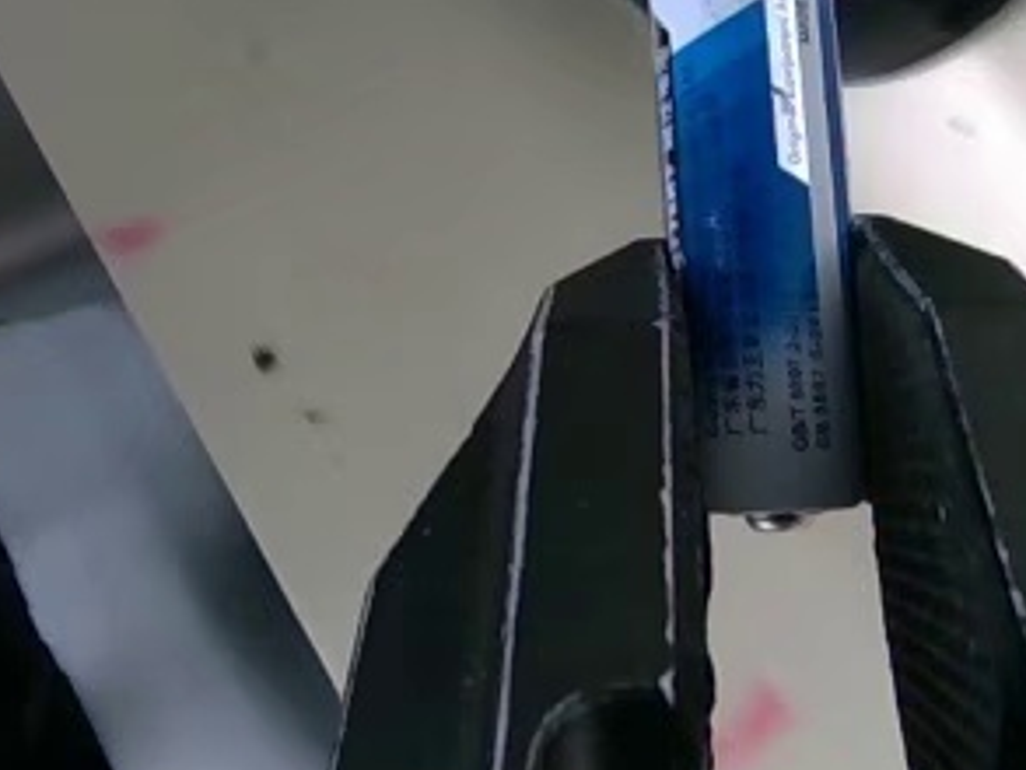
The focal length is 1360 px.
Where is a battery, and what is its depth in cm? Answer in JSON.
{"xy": [758, 201], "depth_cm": 9.1}
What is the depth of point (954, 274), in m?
0.086
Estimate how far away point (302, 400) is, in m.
0.177
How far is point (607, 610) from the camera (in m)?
0.062
